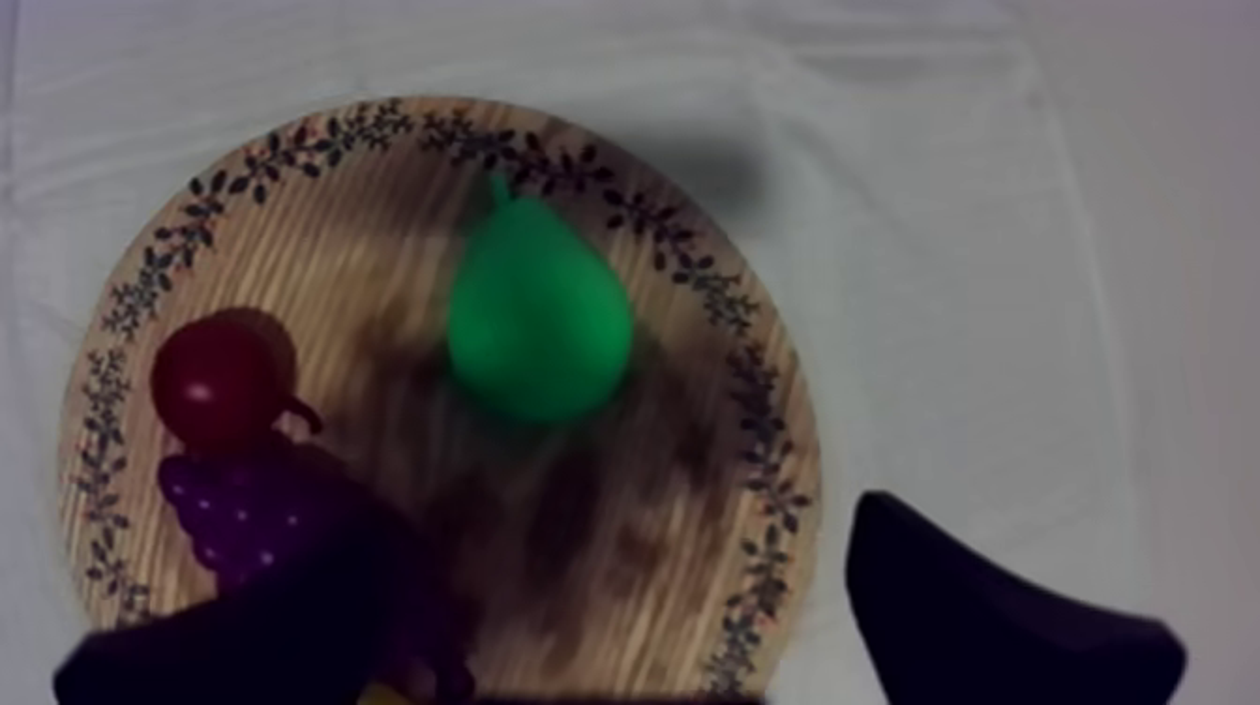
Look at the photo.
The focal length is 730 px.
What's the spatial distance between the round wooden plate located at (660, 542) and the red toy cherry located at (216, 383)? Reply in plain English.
About 0.171 meters apart.

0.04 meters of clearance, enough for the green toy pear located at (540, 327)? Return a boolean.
False

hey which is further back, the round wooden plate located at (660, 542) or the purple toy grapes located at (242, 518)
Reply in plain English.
It would be the round wooden plate.

